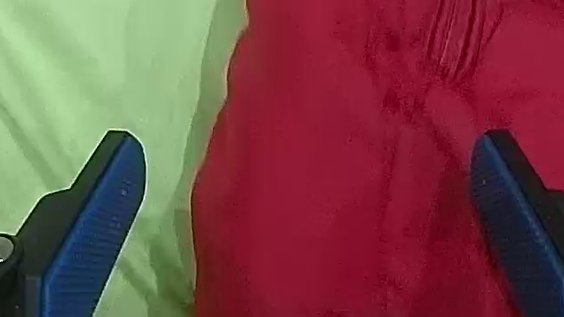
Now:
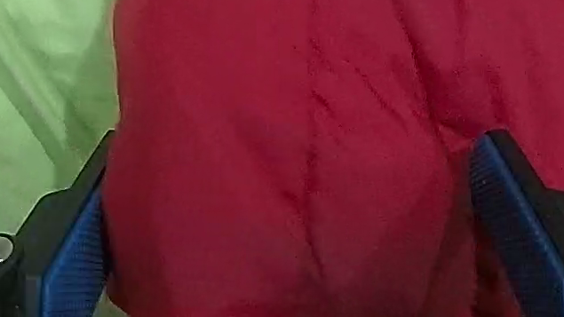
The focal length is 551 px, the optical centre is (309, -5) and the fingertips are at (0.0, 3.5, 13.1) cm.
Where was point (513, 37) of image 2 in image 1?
[563, 167]
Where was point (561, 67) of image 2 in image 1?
out of view
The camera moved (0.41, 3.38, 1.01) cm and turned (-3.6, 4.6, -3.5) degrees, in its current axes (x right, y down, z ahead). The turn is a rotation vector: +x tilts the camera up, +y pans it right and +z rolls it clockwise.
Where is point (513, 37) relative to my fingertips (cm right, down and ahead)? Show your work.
In image 1: (563, 167)
Lens distortion: too large to triangulate
Depth ~ 13.9 cm
Right of the camera ~ 5.4 cm
Down from the camera ~ 1.1 cm
Offset = (right, down, depth) - fingertips = (5.4, 1.1, 13.9) - (0.0, 3.5, 13.1) = (5.4, -2.4, 0.8) cm
Between the fingers? no
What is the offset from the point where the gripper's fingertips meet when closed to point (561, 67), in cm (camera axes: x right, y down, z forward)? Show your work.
In image 1: out of view, so can't triangulate
Depth ~ 14.4 cm
Right of the camera ~ 7.2 cm
Down from the camera ~ 2.0 cm
Offset = (right, down, depth) - fingertips = (7.2, 2.0, 14.4) - (0.0, 3.5, 13.1) = (7.2, -1.5, 1.3) cm
Between the fingers? no
